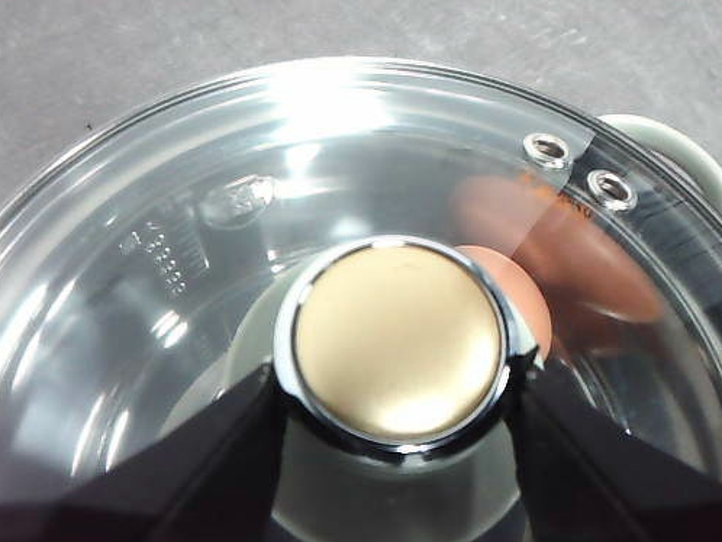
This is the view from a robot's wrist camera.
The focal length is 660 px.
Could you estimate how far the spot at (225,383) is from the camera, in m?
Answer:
0.148 m
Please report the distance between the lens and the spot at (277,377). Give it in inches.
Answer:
4.8 in
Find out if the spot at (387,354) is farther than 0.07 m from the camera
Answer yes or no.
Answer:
Yes
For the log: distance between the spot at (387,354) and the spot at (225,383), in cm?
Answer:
4.9 cm
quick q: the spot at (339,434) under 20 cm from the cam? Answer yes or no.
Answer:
Yes
